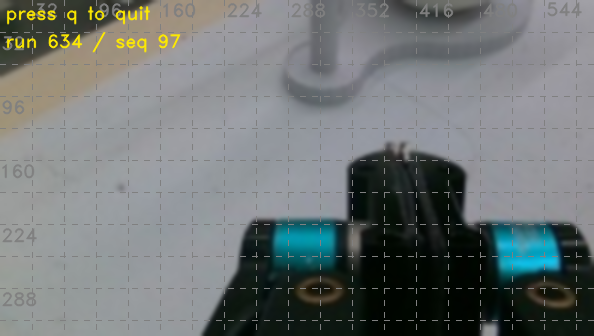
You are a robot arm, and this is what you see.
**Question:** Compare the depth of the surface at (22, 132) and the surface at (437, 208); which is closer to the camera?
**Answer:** the surface at (437, 208)

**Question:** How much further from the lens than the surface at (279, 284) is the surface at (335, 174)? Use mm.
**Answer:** roughly 295 mm

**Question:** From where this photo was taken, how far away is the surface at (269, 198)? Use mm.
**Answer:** roughly 358 mm

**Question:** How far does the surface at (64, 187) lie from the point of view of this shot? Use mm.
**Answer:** roughly 367 mm

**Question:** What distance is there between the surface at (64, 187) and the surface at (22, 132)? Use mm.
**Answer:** roughly 62 mm

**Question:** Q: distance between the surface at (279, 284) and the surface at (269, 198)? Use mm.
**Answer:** roughly 284 mm

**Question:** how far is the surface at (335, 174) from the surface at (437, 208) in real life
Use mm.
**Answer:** roughly 277 mm

